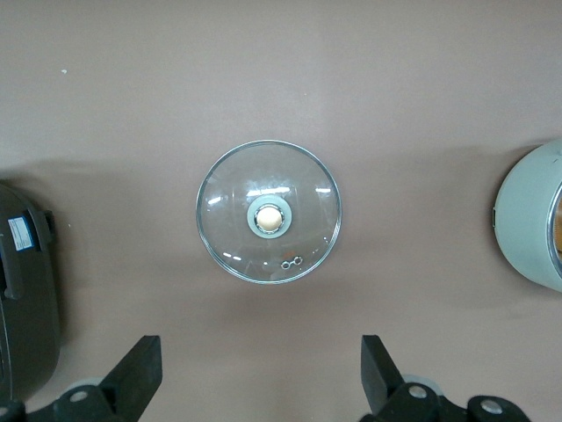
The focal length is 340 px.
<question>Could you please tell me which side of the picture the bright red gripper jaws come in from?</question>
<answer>The gripper jaws are actually black, and they come in from the bottom.</answer>
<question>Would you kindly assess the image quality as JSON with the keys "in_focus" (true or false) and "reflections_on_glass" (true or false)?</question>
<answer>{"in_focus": true, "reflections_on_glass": true}</answer>
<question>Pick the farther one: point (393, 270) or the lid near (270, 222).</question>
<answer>Point (393, 270) is farther.</answer>
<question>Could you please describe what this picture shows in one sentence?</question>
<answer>A round glass lid lies on a plain beige-grey surface, with a dark object partly visible on the left, a pale mint-green rounded object on the right, and black gripper jaws at the bottom.</answer>
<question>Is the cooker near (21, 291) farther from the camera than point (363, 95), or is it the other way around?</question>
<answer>Point (363, 95) is more distant.</answer>
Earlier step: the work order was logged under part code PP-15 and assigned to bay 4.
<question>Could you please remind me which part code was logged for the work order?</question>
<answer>Part code PP-15</answer>
